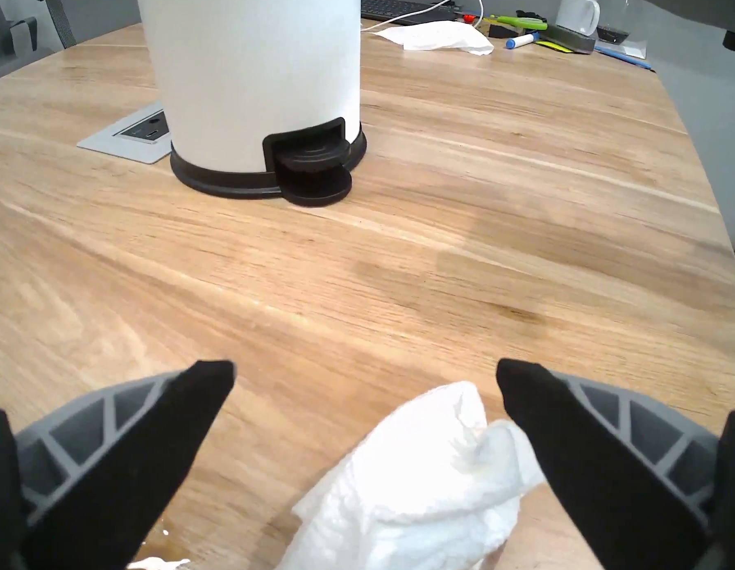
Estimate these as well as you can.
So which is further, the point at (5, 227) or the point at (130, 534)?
the point at (5, 227)
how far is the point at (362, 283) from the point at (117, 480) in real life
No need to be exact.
about 189 millimeters
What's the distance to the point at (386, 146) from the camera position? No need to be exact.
about 380 millimeters
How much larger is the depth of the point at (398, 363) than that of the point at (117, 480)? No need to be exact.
about 142 millimeters
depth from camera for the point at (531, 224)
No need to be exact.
about 294 millimeters
